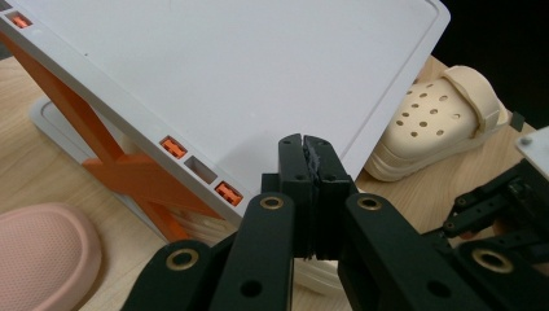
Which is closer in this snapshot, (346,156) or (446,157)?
(346,156)

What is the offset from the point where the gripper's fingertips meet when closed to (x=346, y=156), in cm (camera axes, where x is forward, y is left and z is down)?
(1.1, -2.1, -0.2)

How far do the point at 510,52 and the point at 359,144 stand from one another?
0.586 m

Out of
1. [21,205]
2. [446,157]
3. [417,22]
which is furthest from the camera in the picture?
[446,157]

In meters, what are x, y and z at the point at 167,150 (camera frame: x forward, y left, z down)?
(0.104, 0.039, -0.002)

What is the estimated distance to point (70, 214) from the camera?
21.2cm

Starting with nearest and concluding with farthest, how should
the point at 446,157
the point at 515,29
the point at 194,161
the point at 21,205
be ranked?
the point at 194,161, the point at 21,205, the point at 446,157, the point at 515,29

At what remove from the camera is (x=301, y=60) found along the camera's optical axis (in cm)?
14.9

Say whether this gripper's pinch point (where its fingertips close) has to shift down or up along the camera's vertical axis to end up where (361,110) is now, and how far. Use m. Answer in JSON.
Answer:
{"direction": "up", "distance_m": 0.025}

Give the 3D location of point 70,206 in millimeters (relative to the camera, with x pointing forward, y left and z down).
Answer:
(220, 161, 40)

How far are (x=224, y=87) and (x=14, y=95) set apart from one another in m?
0.276

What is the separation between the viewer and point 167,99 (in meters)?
0.115

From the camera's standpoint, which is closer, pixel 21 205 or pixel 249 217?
pixel 249 217

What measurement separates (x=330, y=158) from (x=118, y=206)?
22.8 centimetres

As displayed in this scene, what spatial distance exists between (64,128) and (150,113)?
0.213 meters

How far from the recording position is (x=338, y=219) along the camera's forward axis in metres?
0.081

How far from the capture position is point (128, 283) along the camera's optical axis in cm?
22.3

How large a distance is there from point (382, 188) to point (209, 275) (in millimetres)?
312

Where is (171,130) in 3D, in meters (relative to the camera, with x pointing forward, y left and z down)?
(0.106, 0.039, -0.010)

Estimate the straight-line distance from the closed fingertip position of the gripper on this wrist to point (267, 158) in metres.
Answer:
0.013

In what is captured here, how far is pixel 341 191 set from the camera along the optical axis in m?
0.078

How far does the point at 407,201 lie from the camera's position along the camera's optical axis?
0.334 metres

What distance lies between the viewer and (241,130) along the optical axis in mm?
118

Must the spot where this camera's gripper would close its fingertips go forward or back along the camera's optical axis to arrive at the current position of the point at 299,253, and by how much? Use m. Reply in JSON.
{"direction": "back", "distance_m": 0.031}

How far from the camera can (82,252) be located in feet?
0.659

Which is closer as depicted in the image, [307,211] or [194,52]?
[307,211]

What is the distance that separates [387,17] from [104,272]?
287 millimetres
